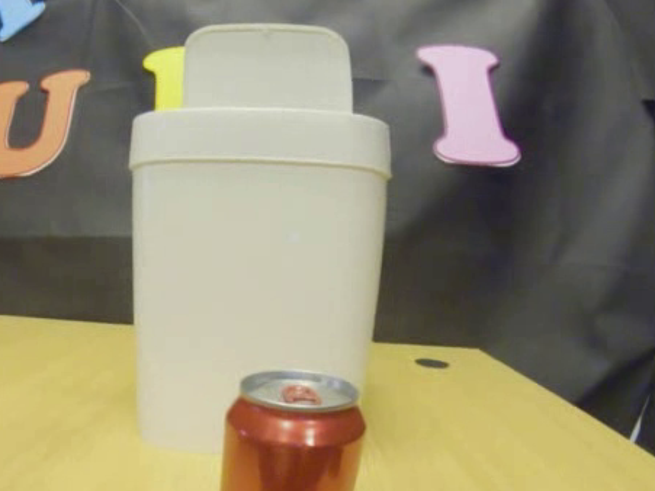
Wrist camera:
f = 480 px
Looking at the counter near 539,456 and point 368,408, the one further back is point 368,408.
Looking at the bin near 259,266 and point 26,182, the one further back is point 26,182.
Looking at point 66,28 and point 294,413, the one further back is point 66,28.
Looking at point 279,246 and point 565,358, the one further back is point 565,358.
